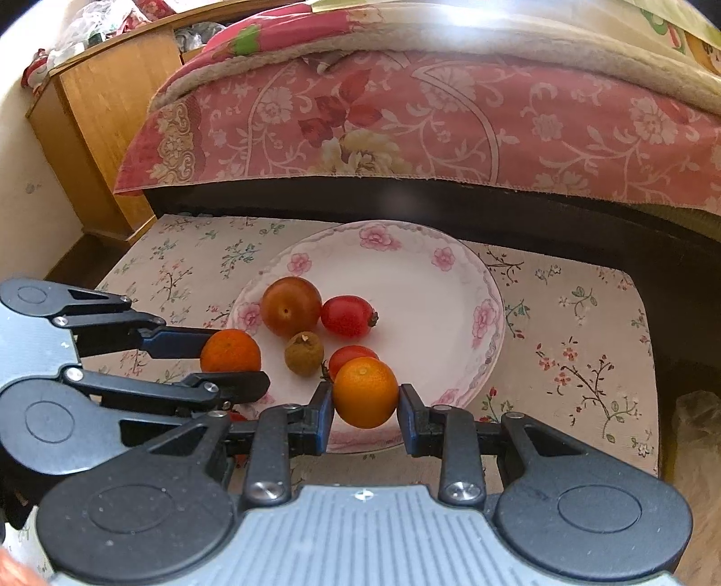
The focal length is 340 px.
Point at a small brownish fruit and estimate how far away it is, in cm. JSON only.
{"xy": [304, 353], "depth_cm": 20.0}
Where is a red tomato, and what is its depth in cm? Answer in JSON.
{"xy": [347, 317], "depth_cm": 21.1}
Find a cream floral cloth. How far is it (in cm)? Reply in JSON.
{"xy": [577, 343], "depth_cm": 19.4}
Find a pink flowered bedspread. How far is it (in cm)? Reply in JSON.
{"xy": [406, 117], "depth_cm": 23.3}
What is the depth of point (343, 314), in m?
0.21
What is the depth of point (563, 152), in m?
0.19
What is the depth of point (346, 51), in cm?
22.1
